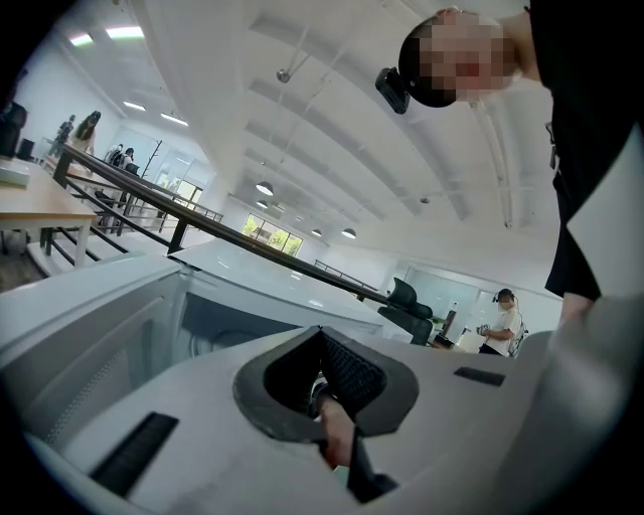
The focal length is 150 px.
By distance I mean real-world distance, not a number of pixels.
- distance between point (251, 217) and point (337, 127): 4.38 m
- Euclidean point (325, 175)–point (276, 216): 2.66 m
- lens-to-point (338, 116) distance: 2.43 m
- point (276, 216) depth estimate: 5.88 m
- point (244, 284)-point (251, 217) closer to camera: Point (244, 284)
